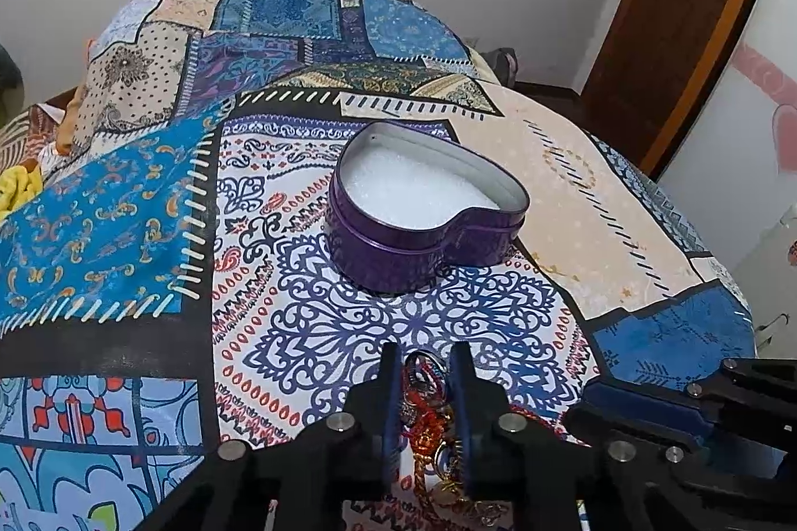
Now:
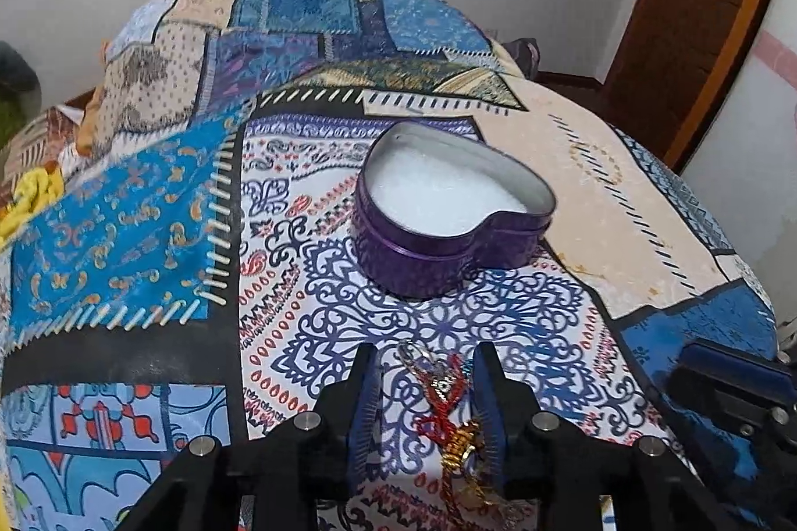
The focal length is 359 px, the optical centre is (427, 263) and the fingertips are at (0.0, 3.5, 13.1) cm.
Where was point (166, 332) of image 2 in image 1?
[139, 325]
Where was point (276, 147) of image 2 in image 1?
[253, 146]
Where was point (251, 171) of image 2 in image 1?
[227, 169]
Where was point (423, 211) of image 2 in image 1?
[397, 207]
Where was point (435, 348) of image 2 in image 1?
[408, 344]
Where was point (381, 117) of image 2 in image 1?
[357, 119]
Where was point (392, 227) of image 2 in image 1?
[366, 220]
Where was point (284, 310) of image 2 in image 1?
[257, 306]
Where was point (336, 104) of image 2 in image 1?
[314, 105]
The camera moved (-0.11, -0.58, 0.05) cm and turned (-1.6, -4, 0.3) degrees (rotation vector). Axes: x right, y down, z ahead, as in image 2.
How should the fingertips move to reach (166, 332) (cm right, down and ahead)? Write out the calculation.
In image 1: (139, 325)
Lens distortion: too large to triangulate
Depth ≈ 12.2 cm
Right of the camera ≈ -11.3 cm
Down from the camera ≈ 3.0 cm
From the fingertips = (right, down, depth) - fingertips = (-11.3, 3.0, 12.2) - (0.0, 3.5, 13.1) = (-11.3, -0.5, -0.9) cm
Would the fingertips close on that exact spot? no
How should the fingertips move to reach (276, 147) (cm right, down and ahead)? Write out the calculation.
In image 1: (253, 146)
Lens distortion: too large to triangulate
Depth ≈ 19.8 cm
Right of the camera ≈ -9.3 cm
Down from the camera ≈ -7.1 cm
From the fingertips = (right, down, depth) - fingertips = (-9.3, -7.1, 19.8) - (0.0, 3.5, 13.1) = (-9.3, -10.6, 6.7) cm
Would the fingertips close on that exact spot? no
